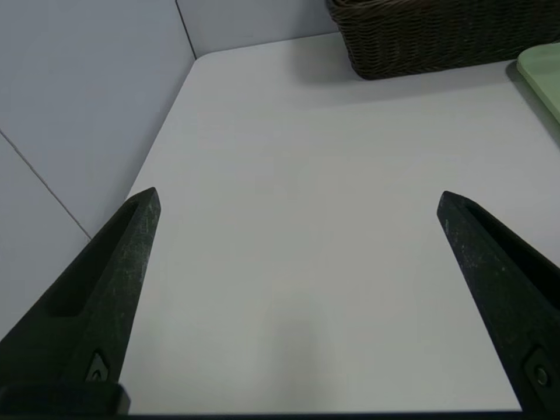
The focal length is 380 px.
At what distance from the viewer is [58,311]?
0.075 metres

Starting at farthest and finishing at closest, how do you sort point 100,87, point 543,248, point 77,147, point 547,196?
point 100,87 > point 77,147 > point 547,196 > point 543,248

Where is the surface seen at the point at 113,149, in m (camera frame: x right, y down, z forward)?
(-0.179, -0.065, 0.399)

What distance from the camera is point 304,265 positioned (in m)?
0.295

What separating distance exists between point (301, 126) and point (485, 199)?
0.205 metres

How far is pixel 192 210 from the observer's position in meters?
0.364

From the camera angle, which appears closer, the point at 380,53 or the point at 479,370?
the point at 479,370

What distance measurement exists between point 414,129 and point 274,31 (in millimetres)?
328

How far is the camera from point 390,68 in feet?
1.473

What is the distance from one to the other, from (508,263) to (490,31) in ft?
1.359

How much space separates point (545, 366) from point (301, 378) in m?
0.180

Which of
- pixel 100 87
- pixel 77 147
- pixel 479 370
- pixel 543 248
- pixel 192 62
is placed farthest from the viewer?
pixel 192 62

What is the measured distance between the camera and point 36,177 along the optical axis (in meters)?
0.292

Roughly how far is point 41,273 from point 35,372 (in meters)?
0.275

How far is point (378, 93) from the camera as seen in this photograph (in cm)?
44.3

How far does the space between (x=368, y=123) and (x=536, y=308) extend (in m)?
0.349

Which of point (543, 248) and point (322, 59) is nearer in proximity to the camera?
point (543, 248)

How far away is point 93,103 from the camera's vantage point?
36.6 cm

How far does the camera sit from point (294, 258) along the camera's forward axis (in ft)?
0.985

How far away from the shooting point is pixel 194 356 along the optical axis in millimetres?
258

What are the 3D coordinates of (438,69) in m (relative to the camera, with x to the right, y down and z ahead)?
(0.188, -0.167, 0.449)

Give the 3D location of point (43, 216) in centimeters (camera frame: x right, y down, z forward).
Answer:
(-19.1, 0.5, 29.7)

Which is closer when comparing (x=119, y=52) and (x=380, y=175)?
(x=380, y=175)
